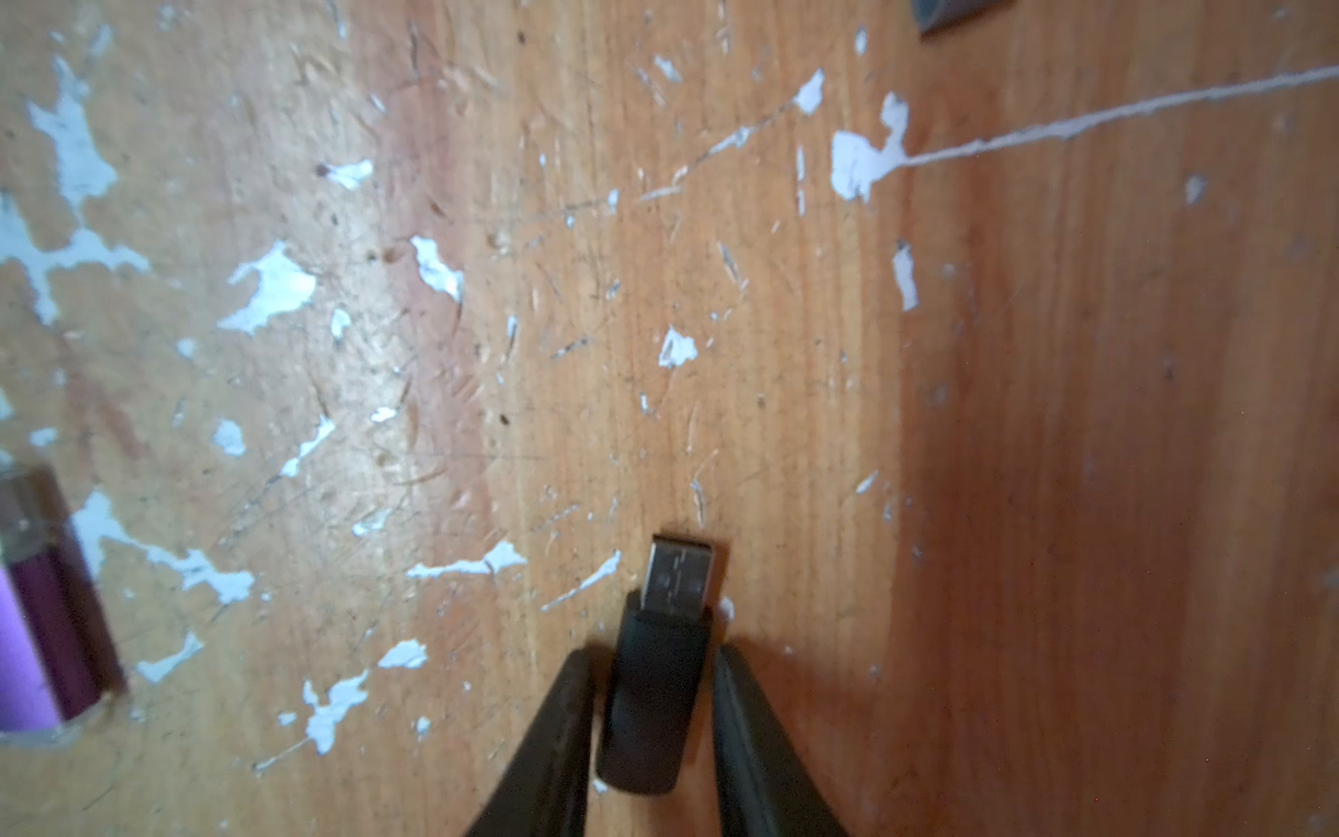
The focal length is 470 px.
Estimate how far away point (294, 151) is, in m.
0.079
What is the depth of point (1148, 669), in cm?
10.2
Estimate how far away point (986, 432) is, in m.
0.091
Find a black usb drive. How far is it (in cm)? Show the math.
Location: (667, 614)
Edge pixels: (630, 792), (684, 541)
Apparent size = sqrt((684 - 630)^2 + (792 - 541)^2) = 257 px
True size ≈ 5.2 cm
Distance = focal length * true size / apparent size = 470 * 5.2 / 257 = 9.5 cm
